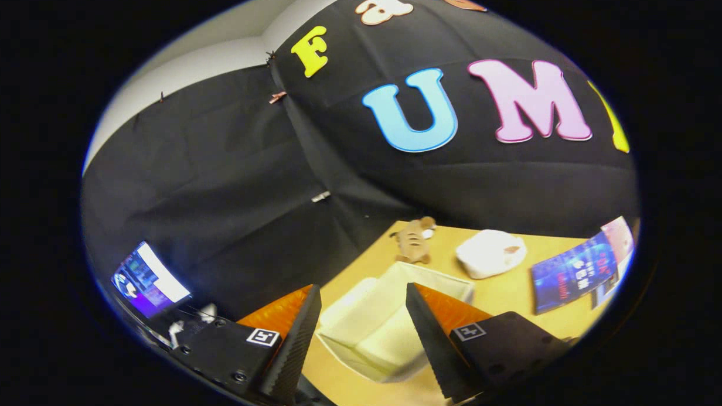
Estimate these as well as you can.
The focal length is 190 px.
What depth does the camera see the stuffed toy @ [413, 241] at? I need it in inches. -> 24.4
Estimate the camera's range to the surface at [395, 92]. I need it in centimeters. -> 55.9
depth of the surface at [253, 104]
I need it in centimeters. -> 86.5
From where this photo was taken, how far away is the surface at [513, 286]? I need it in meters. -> 0.332
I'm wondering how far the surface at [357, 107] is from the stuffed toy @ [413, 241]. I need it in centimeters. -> 63.1
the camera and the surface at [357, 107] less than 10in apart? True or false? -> False.
